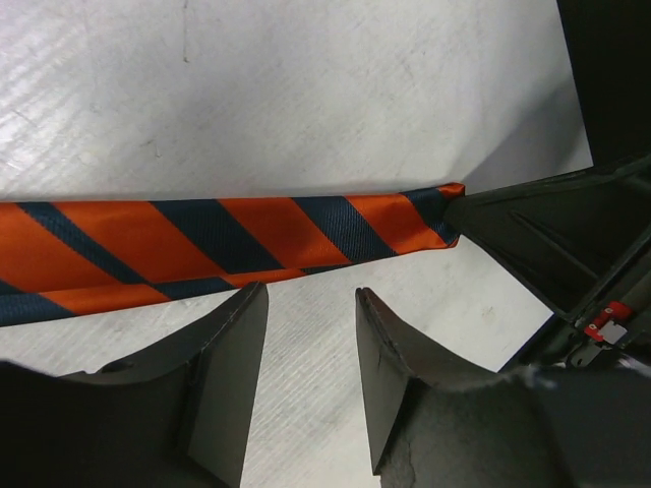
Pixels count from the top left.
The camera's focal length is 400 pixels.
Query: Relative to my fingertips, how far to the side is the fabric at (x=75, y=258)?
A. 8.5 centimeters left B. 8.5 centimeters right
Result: A
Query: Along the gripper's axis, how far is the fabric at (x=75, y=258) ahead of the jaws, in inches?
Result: 0.2 inches
